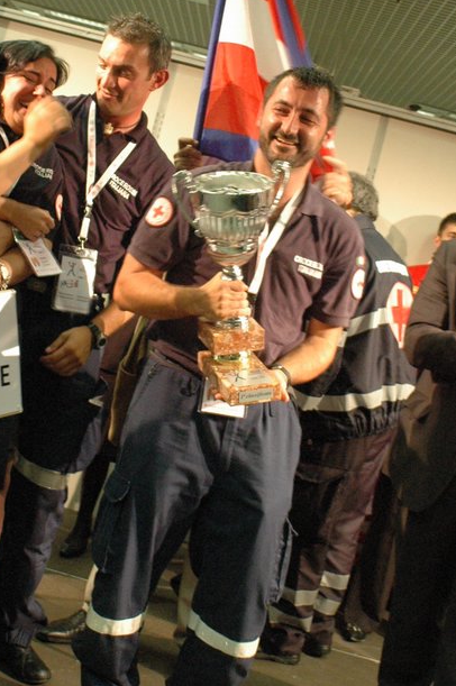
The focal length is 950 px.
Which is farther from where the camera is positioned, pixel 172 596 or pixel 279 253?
pixel 172 596

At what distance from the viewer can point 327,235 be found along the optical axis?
2.67 m

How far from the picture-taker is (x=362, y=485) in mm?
4104

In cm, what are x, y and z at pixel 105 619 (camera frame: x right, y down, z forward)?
(-31, 67, 246)

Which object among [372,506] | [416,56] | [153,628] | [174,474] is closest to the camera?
[174,474]

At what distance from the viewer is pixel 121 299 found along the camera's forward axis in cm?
252

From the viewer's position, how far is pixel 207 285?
2258mm

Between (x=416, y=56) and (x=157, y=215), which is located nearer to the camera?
(x=157, y=215)

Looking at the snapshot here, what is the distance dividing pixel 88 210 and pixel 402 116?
12.2 feet

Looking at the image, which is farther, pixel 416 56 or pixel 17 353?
pixel 416 56

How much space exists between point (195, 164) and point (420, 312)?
933 millimetres

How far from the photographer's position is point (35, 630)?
9.90 ft

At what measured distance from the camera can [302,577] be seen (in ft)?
12.7

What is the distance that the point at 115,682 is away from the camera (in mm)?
2488

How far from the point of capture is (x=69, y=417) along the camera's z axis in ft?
9.61

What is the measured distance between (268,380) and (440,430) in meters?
0.77

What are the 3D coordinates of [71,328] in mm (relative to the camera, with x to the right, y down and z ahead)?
(-472, -46, 2865)

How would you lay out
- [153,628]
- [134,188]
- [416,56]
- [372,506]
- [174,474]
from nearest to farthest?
[174,474] < [134,188] < [153,628] < [372,506] < [416,56]

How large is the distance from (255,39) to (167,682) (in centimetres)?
206

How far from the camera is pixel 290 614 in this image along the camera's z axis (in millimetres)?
3828

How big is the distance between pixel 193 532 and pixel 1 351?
28.8 inches

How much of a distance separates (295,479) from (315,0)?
297 centimetres

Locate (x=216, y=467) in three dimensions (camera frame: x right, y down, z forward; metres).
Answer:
(-0.03, 0.31, 2.49)
